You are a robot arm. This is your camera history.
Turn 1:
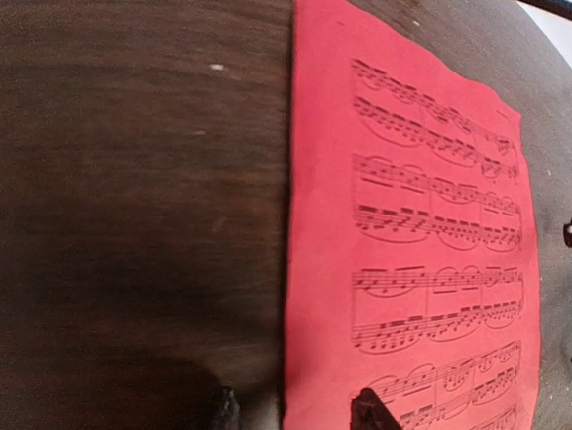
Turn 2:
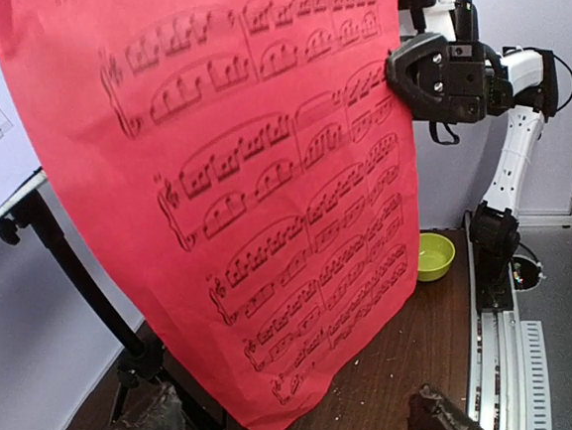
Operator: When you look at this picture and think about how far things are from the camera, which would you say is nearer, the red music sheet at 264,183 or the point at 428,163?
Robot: The red music sheet at 264,183
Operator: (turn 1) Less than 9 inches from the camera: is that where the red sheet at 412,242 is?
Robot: Yes
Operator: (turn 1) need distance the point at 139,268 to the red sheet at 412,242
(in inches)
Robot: 4.3 inches
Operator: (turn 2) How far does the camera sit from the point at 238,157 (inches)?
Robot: 4.8 inches
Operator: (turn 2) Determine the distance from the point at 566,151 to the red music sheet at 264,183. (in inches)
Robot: 29.8 inches
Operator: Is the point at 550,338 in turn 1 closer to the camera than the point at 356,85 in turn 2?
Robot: No
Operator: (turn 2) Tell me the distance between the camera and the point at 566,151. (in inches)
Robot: 21.4 inches
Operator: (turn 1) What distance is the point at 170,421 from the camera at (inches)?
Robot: 3.3 inches
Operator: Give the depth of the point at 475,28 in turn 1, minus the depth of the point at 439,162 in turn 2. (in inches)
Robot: -18.7 inches
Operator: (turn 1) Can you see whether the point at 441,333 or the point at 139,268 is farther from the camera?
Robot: The point at 441,333
